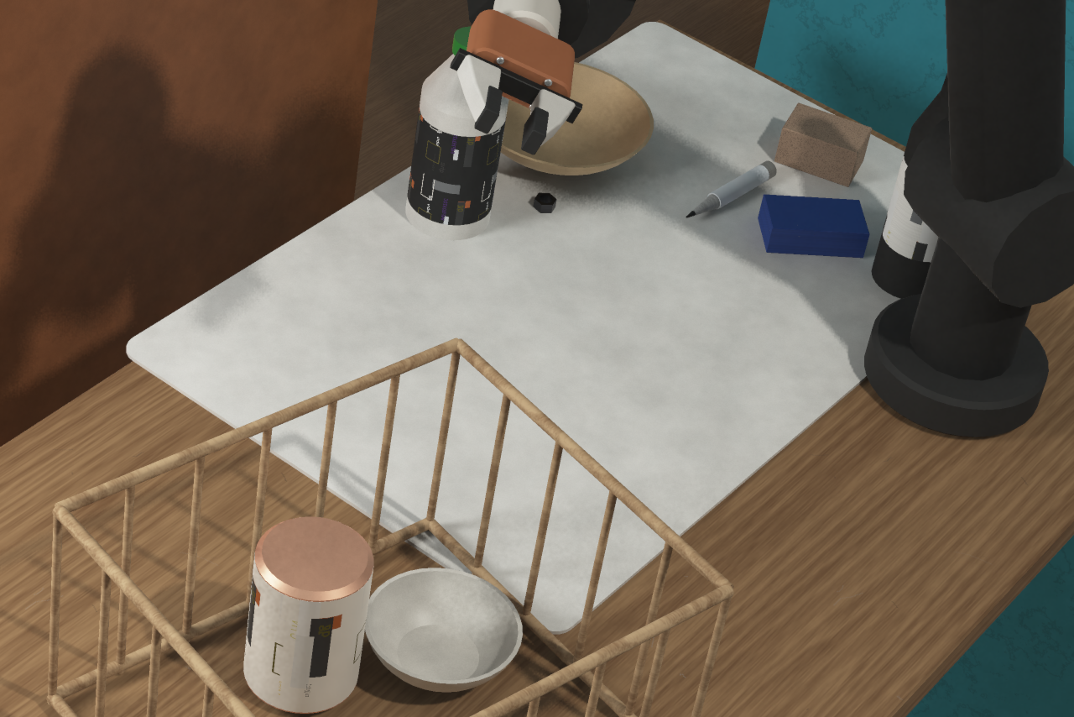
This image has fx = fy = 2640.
Q: Would the bottle near 452,158 be more than 0.9 metres from the camera in this shot? Yes or no?
A: Yes.
Q: Depth to the bowl near 442,629, please. In metres, please. Just the number.
A: 1.75
Q: Which would the camera see as farther away: point 981,521 or point 163,208?
A: point 163,208
Q: Kindly provide the distance between the marker near 736,188 and point 514,110. In metres, please. Just the number.
A: 0.20
